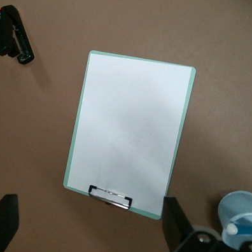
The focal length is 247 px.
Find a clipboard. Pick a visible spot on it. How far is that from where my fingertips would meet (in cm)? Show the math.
Where the fingertips would meet: at (93, 202), depth: about 16.4 cm
Clipboard: at (129, 130), depth: about 50.3 cm
Ahead = object depth - fingertip depth = 50.3 - 16.4 = 33.9 cm
Right of the fingertips: about 5.4 cm
Down from the fingertips: about -2.2 cm
Total distance = sqrt(ahead^2 + right^2 + down^2) = sqrt(33.9^2 + 5.4^2 + (-2.2)^2) = 34.4 cm
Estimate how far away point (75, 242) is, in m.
0.547
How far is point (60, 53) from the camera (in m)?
0.551
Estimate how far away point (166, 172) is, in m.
0.482
